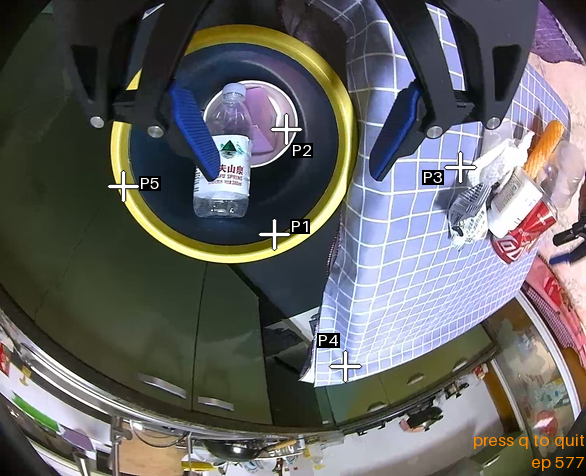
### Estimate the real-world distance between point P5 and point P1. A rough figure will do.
It's about 7 inches.

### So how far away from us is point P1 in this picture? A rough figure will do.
The depth is 9 inches.

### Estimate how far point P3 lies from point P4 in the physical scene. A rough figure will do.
They're about 15 inches apart.

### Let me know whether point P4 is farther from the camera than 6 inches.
Yes

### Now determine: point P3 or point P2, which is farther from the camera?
Point P2 is further away.

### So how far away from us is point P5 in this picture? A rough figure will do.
Roughly 6 inches.

